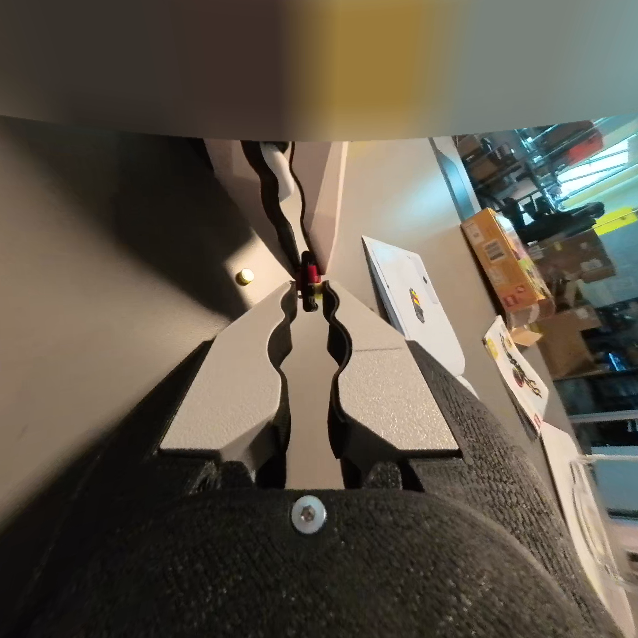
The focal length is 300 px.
Ranking the instruction booklet at pixel (515, 369) and the assembly at pixel (310, 276) by depth, the farther comes out as the instruction booklet.
Ranking the white tray at pixel (408, 293) and the yellow Lego box at pixel (504, 263) by depth, the farther comes out as the yellow Lego box.
Ranking pixel (55, 354) and pixel (109, 481) by depth, the farther comes out as pixel (55, 354).
